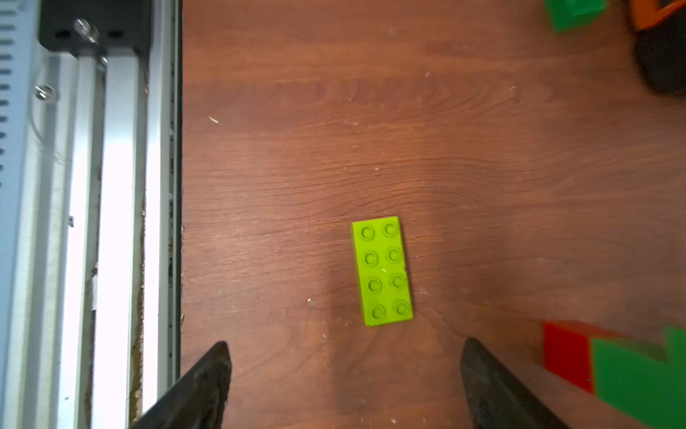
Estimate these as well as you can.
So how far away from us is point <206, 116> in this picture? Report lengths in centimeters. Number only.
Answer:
20.1
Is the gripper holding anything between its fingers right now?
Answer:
No, nothing is gripped.
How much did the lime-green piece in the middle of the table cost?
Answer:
I can't tell its price from the photo.
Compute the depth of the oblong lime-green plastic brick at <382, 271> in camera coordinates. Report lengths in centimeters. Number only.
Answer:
19.5
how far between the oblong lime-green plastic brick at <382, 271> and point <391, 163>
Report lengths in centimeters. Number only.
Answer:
7.6
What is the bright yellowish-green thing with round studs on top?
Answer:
It's a plastic toy building brick.
